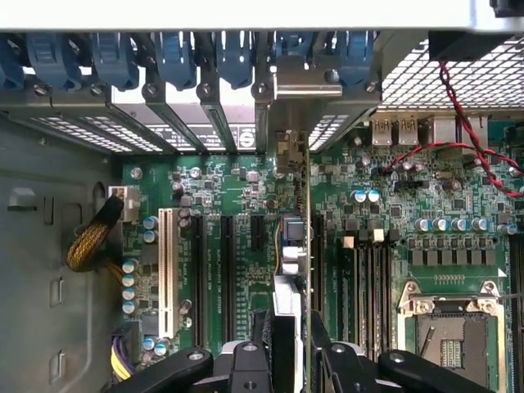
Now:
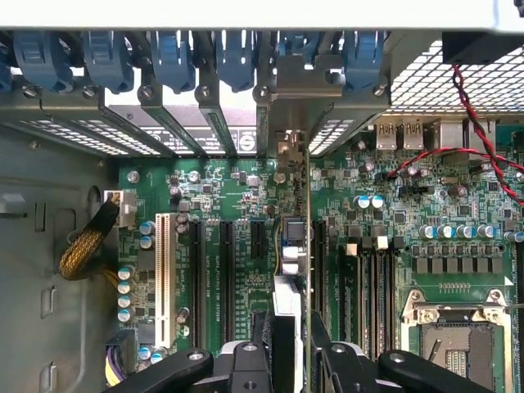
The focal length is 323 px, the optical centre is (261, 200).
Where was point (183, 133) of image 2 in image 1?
[185, 130]
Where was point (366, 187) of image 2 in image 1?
[363, 181]
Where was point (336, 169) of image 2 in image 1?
[334, 165]
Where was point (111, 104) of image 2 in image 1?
[117, 102]
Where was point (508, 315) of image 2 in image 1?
[501, 306]
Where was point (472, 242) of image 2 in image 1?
[466, 235]
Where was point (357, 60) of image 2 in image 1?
[349, 58]
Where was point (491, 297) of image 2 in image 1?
[485, 288]
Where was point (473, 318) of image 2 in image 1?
[467, 309]
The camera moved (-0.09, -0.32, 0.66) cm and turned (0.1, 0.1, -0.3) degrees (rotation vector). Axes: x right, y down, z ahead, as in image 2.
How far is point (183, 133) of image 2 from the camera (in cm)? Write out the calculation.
Same point in image 1: (185, 130)
Lens distortion: small
Without the rotation = (185, 130) rotated by (-0.1, -0.1, 0.3) degrees = (185, 130)
Parallax in y = 130 − 133 = -3 px, too small to triangulate
Estimated depth ≈ 15.9 cm
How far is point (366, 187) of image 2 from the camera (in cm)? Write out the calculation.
Same point in image 1: (363, 181)
Lens distortion: small
Without the rotation = (363, 181) rotated by (-0.1, -0.1, 0.3) degrees = (362, 182)
Parallax in y = 182 − 187 = -5 px, too small to triangulate
Estimated depth ≈ 22.4 cm
